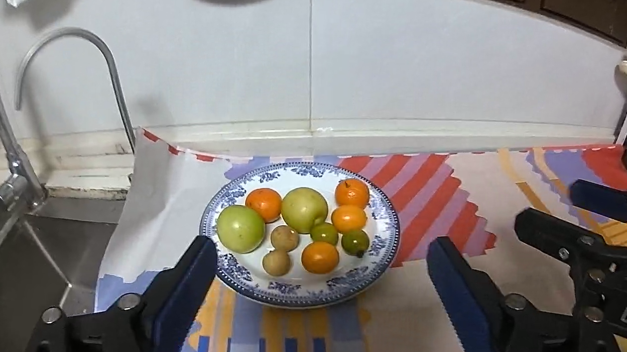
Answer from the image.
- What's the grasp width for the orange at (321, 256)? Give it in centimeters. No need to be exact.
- Maybe 4 cm.
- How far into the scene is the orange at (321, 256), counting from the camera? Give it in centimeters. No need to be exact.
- It's about 28 cm away.
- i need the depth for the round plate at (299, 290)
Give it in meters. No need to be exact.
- That's 0.26 m.
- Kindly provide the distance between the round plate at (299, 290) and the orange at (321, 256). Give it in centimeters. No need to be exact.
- Just about 4 cm.
